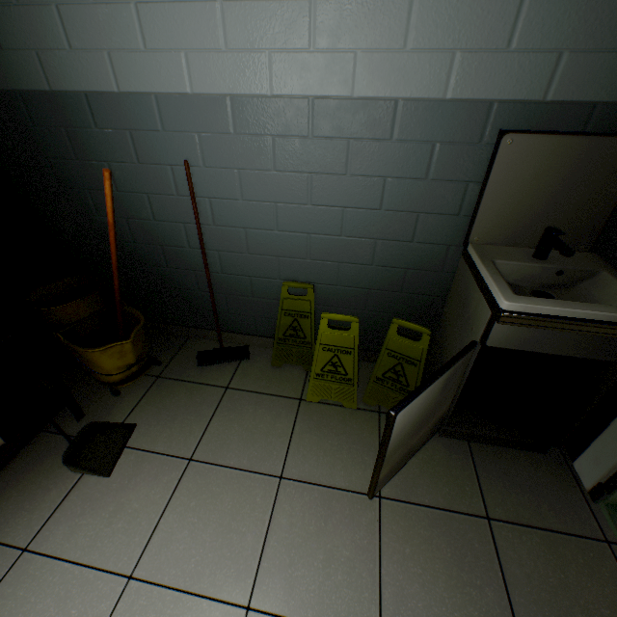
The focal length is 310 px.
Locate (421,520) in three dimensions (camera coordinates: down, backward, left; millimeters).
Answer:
(987, -1438, -528)

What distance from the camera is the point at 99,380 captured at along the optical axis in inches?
78.1

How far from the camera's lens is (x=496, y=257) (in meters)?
1.49

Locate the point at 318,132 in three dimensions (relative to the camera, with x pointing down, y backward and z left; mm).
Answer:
(-864, -1516, -50)

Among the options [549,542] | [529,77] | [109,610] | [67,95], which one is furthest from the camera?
[67,95]

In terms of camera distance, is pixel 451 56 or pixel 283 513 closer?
pixel 451 56

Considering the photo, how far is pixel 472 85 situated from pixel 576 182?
0.66 m

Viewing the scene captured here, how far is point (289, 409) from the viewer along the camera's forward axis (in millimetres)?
1930

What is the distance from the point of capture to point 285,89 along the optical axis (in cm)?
144

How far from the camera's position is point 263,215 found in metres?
1.81

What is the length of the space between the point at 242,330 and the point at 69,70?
173cm

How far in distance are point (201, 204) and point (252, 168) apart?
40 centimetres

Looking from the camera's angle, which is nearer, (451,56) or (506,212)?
(451,56)

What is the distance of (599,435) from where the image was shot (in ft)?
4.99

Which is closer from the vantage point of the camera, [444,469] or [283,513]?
[283,513]

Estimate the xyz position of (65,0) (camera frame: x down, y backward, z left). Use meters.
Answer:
(-1.40, -1.40, 1.11)

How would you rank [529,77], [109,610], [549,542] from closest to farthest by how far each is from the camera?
[109,610], [529,77], [549,542]

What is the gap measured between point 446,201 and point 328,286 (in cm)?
83

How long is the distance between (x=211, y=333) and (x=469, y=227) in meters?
1.89

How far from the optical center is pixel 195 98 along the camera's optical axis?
153 cm

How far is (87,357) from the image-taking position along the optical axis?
71.2 inches

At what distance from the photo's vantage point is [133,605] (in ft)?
3.89

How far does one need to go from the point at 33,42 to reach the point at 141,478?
2.23 metres
